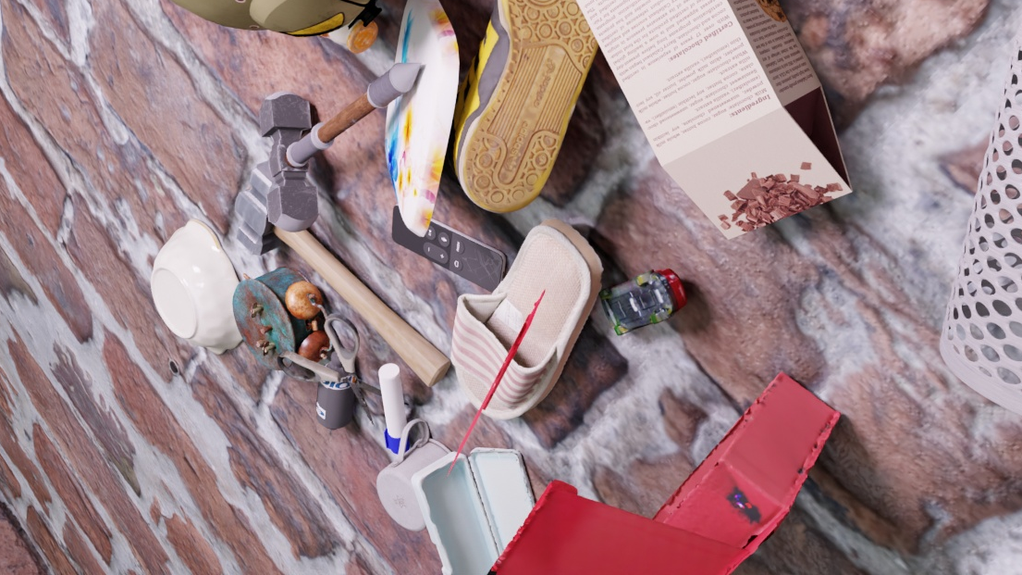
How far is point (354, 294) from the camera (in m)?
0.942
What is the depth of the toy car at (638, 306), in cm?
70.2
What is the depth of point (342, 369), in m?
0.979
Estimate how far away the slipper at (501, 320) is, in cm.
79.2
